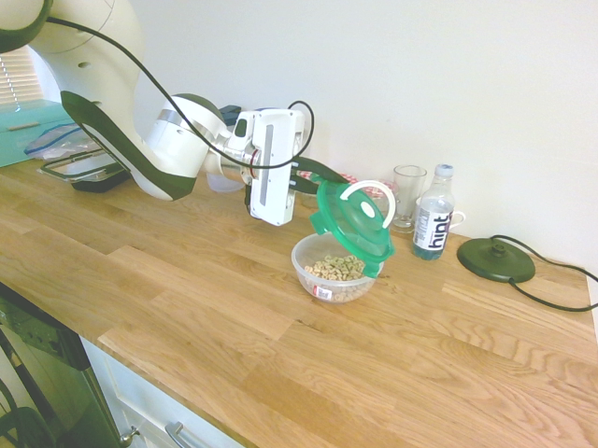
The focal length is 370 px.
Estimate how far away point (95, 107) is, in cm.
42.2
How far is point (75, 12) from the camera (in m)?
0.34
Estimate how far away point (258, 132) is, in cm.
62.0
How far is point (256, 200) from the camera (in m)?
0.67
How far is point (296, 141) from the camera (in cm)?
62.6
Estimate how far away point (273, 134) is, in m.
0.61
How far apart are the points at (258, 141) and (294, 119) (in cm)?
7.6
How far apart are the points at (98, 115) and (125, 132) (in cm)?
4.2
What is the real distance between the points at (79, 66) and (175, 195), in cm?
24.3
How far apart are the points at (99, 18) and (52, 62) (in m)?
0.07
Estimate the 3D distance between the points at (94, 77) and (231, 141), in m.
0.26
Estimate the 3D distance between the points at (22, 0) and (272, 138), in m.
0.40
